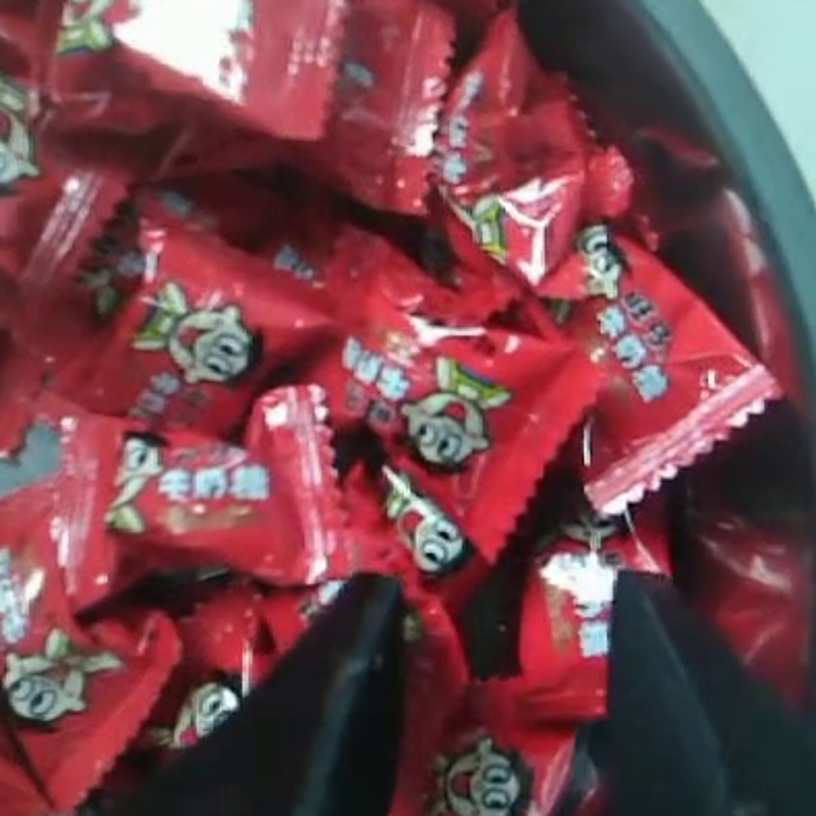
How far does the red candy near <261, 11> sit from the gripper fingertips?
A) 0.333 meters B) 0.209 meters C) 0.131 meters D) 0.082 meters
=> D
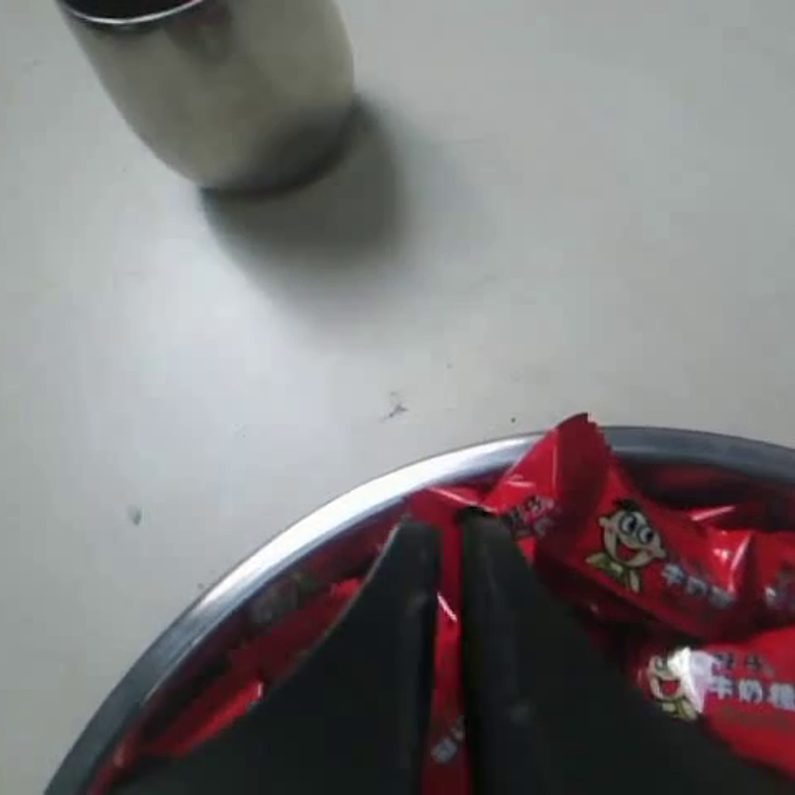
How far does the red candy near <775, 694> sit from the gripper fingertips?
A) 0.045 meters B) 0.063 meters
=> B
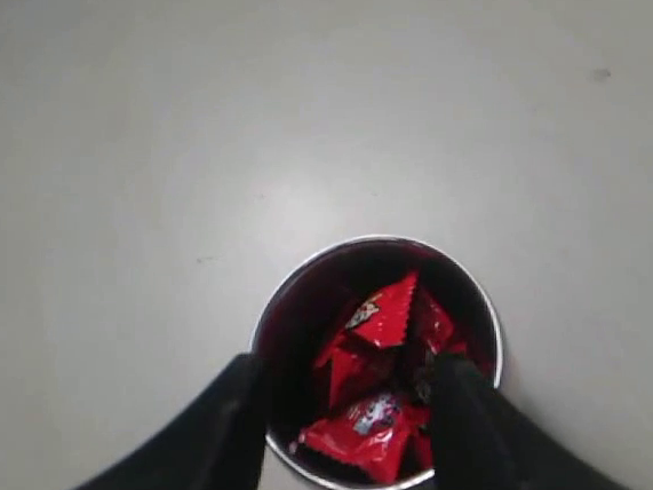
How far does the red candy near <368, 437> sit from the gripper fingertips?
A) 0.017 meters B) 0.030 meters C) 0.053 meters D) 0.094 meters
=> B
